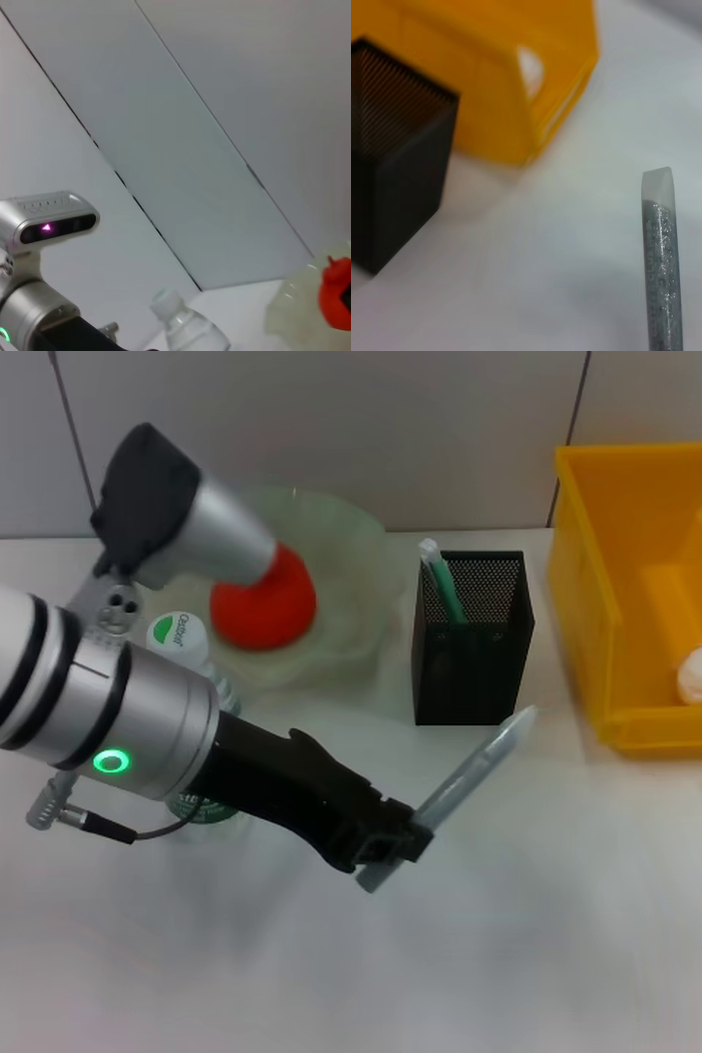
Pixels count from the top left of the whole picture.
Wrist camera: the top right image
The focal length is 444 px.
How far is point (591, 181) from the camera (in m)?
0.40
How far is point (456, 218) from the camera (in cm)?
33.8
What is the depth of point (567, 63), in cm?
41.9
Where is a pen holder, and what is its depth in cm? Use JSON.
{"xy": [381, 182], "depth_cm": 22.7}
